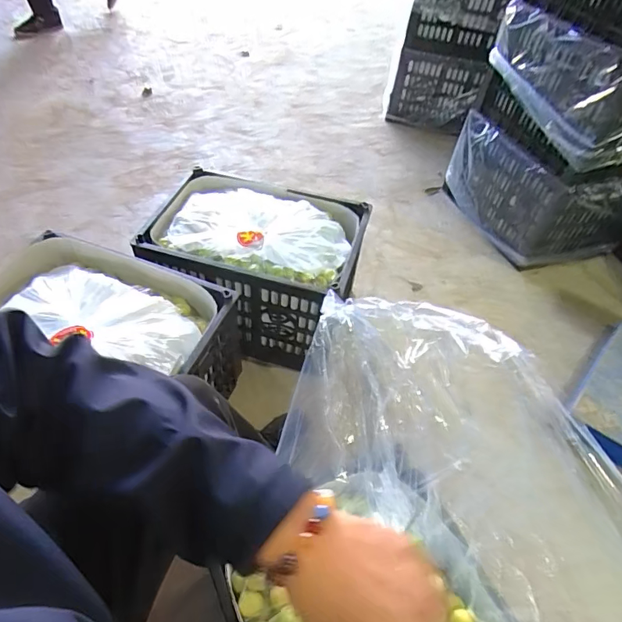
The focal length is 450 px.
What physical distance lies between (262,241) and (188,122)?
127.8 cm

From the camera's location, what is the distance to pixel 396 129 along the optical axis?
2047 millimetres

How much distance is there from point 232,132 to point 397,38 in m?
1.111

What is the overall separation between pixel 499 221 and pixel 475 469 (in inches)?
48.21

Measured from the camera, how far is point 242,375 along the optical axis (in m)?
1.152

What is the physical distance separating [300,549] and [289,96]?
2260 mm

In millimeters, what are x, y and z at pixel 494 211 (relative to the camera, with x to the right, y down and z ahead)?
(570, -306, 1533)

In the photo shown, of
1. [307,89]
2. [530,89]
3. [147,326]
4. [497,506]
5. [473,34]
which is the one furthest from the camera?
[307,89]

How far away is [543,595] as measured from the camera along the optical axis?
1.477ft

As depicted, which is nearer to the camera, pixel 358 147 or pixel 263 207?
pixel 263 207

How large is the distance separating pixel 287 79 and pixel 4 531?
2.456 meters

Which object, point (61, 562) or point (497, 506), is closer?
point (61, 562)

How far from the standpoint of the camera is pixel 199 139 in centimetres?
194.0

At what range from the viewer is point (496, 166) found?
1.494 m

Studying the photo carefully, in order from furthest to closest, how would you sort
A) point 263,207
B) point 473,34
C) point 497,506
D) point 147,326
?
point 473,34 → point 263,207 → point 147,326 → point 497,506

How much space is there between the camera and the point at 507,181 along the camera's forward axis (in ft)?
4.822

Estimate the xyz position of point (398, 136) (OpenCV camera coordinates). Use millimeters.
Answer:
(348, -710, 1996)

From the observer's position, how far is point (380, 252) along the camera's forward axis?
150.8 centimetres

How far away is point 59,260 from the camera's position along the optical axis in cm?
98.8

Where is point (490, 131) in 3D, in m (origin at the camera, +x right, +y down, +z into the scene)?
(0.528, -0.532, 1.479)

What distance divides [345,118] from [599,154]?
115.1cm

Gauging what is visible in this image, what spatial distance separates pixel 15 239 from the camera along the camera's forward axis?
1376mm

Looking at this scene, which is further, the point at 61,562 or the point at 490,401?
the point at 490,401
